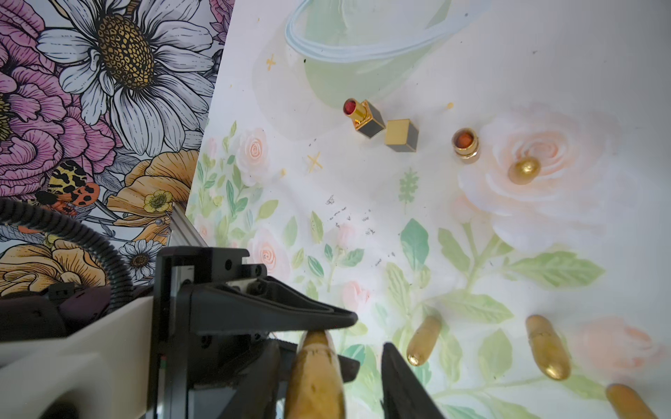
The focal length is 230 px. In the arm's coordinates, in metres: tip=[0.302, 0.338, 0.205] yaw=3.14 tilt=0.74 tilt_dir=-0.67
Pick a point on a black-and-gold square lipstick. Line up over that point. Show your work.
Black-and-gold square lipstick: pixel (362, 112)
Where the gripper would land: (330, 353)
Offset right in the image ≈ -0.064 m (measured in the arm's xy plane; from this camera angle, the point appears right of the landing spot)
Offset up in the image ≈ 0.149 m
Image right, in the arm's axes = (cos(yaw), sin(yaw)) = (cos(3.14), sin(3.14)) = (-1.000, 0.002)
Image up, in the arm's axes = (-sin(yaw), cos(yaw)) = (-0.002, -1.000)
Move = offset right × image right + offset up × image up = -0.064 × (-1.000, 0.002) + 0.149 × (-0.002, -1.000) = (0.064, -0.149) m
Goal = tip + move = (0.302, 0.338) + (0.064, -0.149) = (0.366, 0.189) m
Length of the move = √(0.064² + (-0.149)²) = 0.162 m
Lined up already (within 0.02 m)? 0.162 ≥ 0.02, so no
